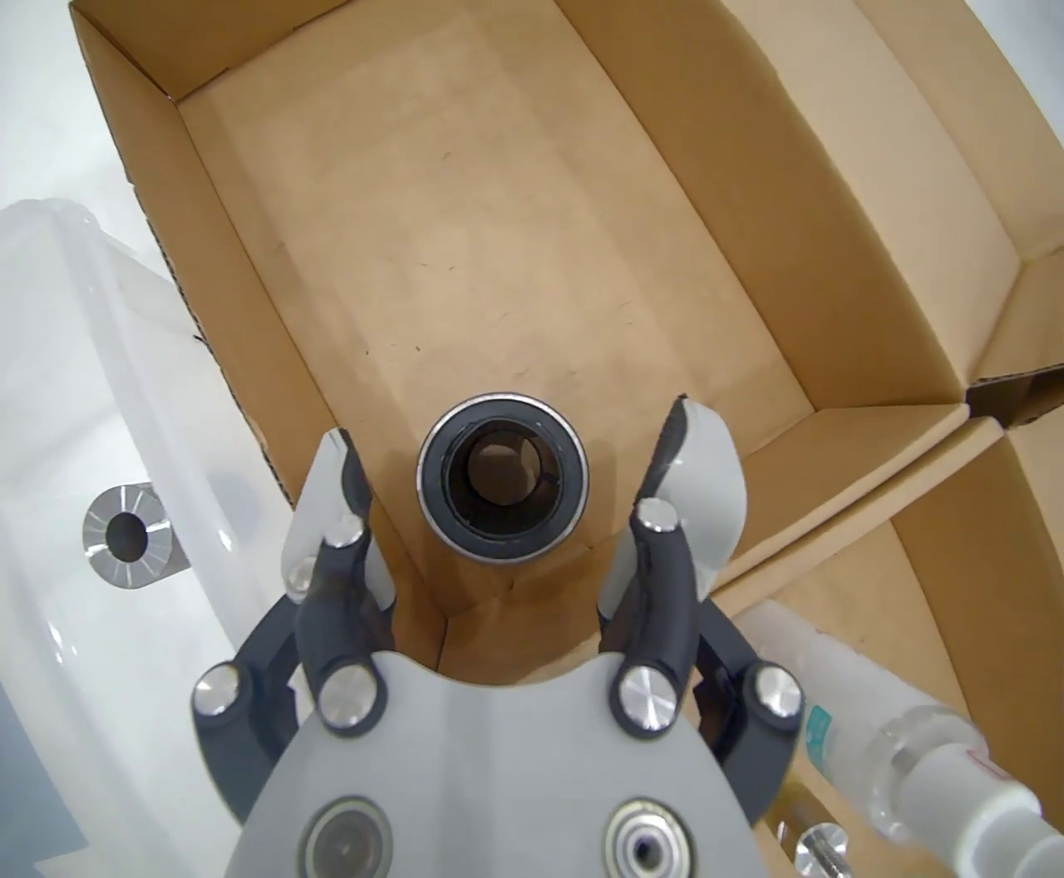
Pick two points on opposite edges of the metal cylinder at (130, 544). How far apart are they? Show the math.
True size ~ 3.7 cm
Opposite edges: (107, 490), (148, 584)
Size in pixels = sqrt((148 - 107)**2 + (584 - 490)**2) = 103 px
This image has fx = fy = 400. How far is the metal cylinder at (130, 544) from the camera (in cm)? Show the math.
Distance from the camera = focal length * true size / size in pixels = 400 * 3.7 / 103 = 14.4 cm
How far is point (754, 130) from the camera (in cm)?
14.2
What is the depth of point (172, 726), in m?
0.185
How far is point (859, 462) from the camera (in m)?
0.124
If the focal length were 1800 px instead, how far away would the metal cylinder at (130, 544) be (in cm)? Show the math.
Distance from the camera = focal length * true size / size in pixels = 1800 * 3.7 / 103 = 64.7 cm
